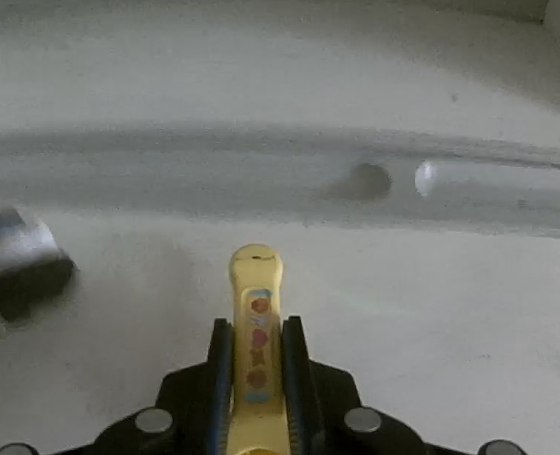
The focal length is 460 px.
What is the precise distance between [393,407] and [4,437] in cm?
13.2

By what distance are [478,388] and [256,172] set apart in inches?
4.94

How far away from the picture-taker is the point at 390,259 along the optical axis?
165 millimetres

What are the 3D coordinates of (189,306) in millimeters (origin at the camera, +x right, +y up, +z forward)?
(-32, -28, 156)

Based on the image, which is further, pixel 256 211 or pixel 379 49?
pixel 379 49

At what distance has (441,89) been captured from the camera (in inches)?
9.04

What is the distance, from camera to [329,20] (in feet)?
0.905

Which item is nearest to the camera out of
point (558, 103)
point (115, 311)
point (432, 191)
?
point (115, 311)

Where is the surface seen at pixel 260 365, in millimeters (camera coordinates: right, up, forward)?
(-5, -36, 114)

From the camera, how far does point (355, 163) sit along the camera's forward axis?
0.196 m

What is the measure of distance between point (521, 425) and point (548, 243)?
0.260ft

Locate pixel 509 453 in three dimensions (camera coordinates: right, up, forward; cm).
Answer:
(4.3, -4.1, 6.9)

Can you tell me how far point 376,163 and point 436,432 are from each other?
11.5 cm

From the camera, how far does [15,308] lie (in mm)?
134

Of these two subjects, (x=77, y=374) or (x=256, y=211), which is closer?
(x=77, y=374)

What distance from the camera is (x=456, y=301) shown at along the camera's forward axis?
0.503ft

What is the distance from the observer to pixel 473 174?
19.2 cm

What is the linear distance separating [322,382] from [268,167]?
0.118 meters

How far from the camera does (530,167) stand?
0.193 meters

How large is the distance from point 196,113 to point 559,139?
0.627ft

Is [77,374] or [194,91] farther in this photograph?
[194,91]

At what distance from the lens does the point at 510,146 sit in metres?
0.202

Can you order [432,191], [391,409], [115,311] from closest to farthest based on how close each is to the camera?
[391,409] → [115,311] → [432,191]
